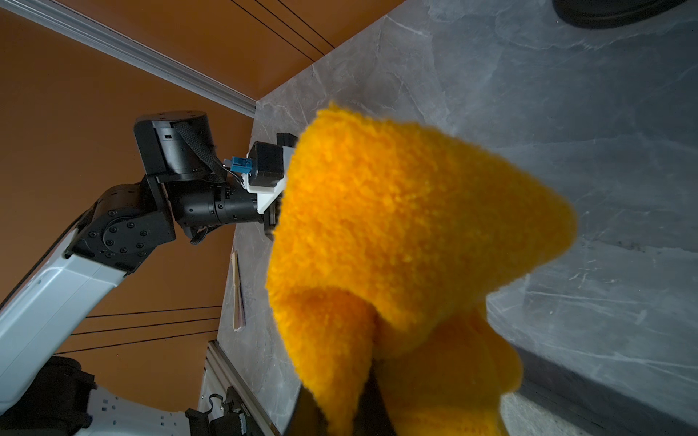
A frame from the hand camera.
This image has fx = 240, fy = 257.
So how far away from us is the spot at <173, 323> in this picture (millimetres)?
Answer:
Around 711 millimeters.
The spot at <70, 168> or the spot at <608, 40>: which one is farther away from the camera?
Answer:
The spot at <70, 168>.
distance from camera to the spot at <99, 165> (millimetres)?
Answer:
Around 596 millimeters.
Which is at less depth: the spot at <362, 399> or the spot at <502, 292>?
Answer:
The spot at <362, 399>.
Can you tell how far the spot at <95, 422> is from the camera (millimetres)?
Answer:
Around 333 millimeters.
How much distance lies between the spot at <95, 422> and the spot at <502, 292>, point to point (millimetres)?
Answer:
Around 537 millimeters.
